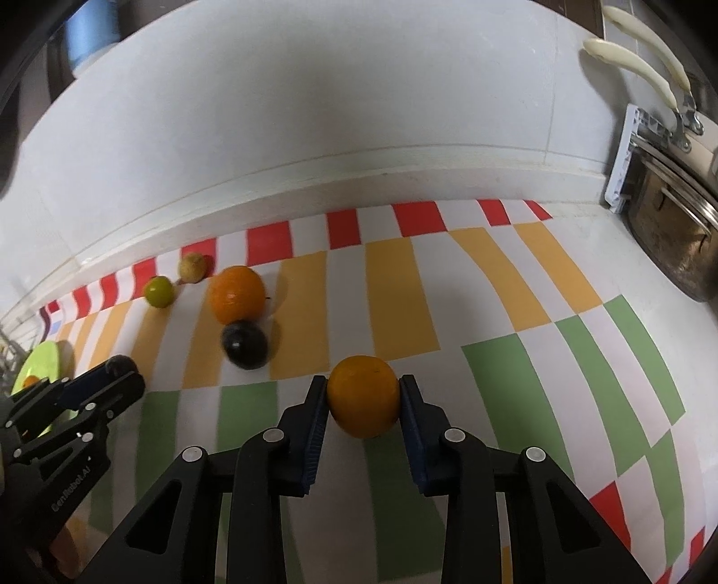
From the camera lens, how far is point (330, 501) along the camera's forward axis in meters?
0.107

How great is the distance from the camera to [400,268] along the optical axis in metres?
0.204

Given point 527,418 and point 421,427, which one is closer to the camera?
point 421,427

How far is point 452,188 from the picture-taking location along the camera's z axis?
24.0cm

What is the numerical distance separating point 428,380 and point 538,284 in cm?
12.0

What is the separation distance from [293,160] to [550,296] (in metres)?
0.239

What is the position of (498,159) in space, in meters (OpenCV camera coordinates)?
(0.139, -0.154, 0.231)

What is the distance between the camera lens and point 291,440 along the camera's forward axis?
0.080m

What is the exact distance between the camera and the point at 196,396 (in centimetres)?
14.6

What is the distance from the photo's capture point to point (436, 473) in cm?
6.8

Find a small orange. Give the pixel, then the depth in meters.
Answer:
[362,395], 0.104 meters

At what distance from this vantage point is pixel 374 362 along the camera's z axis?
114 millimetres

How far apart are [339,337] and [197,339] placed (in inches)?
4.22

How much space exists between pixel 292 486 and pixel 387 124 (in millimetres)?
255

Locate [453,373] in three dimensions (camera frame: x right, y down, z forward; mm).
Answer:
(50, 36, 145)

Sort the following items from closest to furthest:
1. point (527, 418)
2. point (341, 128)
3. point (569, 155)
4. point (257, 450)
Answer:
point (257, 450), point (527, 418), point (341, 128), point (569, 155)

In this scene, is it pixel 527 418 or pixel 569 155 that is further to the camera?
pixel 569 155

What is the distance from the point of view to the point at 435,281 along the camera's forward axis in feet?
0.628
